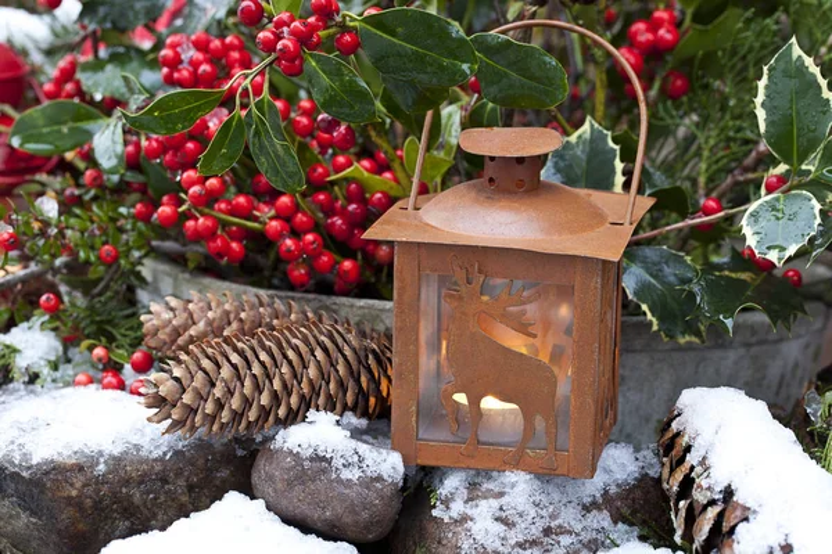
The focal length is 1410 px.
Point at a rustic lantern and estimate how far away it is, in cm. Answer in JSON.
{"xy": [510, 312], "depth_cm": 63.7}
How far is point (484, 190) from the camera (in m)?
0.655
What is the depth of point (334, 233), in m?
0.771
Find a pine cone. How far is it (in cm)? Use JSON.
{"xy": [272, 380], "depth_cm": 68.3}
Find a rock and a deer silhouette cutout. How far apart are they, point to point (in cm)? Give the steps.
Rock: pixel (330, 479), depth ≈ 65.4 cm
Deer silhouette cutout: pixel (497, 364), depth ≈ 63.8 cm
Gap in the image plane ≈ 9.4 cm
Depth gap = 65.4 - 63.8 = 1.6 cm
Straight-line distance = sqrt(gap in the image plane^2 + depth gap^2) = sqrt(9.4^2 + 1.6^2) = 9.5 cm
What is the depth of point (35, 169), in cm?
90.6
